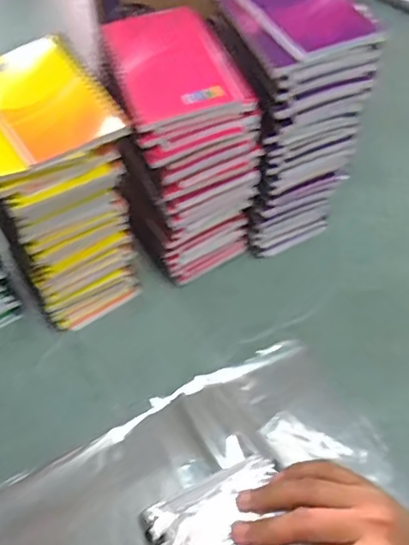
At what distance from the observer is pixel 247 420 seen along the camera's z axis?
48.9 cm

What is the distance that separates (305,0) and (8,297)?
1.251 ft

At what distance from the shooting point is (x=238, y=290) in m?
0.588

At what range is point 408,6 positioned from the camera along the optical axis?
2.917ft

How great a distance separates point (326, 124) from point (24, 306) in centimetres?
34.1

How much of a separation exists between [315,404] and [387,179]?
0.994ft

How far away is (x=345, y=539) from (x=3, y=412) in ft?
1.103

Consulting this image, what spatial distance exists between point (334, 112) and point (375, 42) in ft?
0.205

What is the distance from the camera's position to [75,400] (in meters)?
0.510

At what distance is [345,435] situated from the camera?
1.634 ft

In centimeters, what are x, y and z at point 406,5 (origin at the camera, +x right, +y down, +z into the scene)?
(31.7, -41.7, 88.9)

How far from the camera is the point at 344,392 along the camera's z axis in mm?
519

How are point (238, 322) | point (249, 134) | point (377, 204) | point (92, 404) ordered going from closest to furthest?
point (249, 134) < point (92, 404) < point (238, 322) < point (377, 204)

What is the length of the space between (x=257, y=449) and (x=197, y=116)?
0.288m

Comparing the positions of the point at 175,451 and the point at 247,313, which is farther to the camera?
the point at 247,313

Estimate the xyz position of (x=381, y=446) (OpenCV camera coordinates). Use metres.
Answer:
(0.159, 0.157, 0.489)

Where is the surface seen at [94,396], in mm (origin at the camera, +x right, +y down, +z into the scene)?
(-105, 119, 514)

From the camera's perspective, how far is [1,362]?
0.525 meters

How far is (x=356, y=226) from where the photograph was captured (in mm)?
628

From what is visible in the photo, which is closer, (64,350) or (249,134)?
(249,134)

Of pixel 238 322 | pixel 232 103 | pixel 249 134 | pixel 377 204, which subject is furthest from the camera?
pixel 377 204

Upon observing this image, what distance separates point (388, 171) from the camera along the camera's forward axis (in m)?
0.669

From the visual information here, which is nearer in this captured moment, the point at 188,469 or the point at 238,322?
the point at 188,469
